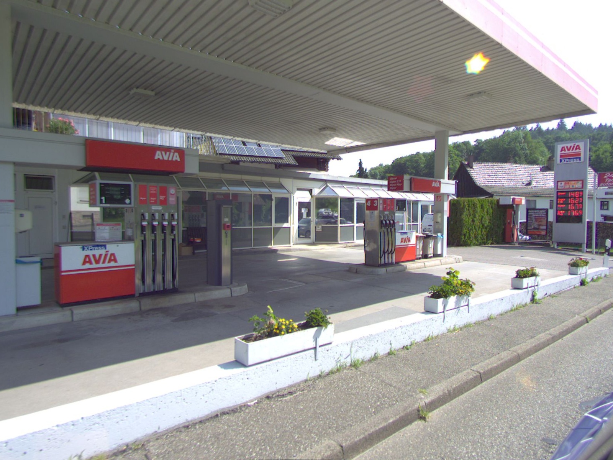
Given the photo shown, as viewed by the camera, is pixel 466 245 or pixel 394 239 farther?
pixel 466 245

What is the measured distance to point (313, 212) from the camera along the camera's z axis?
64.2 ft

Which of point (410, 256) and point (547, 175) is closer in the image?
point (410, 256)

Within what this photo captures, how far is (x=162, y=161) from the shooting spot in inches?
258

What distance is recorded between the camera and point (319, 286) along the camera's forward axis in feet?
28.3

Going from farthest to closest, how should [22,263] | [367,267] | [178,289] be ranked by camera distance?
[367,267]
[178,289]
[22,263]

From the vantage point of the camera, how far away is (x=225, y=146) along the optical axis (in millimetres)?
30195

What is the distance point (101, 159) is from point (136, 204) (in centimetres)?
97

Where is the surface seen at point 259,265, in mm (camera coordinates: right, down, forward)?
(-1504, 1097, 12011)

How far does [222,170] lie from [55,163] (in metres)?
10.4

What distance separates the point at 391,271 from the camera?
10.9 m

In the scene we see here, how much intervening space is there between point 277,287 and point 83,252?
3947 millimetres

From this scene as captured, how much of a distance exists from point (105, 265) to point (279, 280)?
4230 millimetres

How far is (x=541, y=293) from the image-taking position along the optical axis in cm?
769

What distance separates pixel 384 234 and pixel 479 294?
11.8 feet

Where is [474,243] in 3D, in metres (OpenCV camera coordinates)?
(9.10, 0.73, 21.09)

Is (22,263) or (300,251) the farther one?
(300,251)

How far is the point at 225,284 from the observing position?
766 cm

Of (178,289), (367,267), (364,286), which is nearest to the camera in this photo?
(178,289)

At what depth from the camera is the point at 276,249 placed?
52.2 feet

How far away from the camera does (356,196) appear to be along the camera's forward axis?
20.3m

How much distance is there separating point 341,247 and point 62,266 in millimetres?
13993

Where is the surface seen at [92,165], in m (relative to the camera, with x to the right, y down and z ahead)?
(-3.35, -0.97, 5.80)
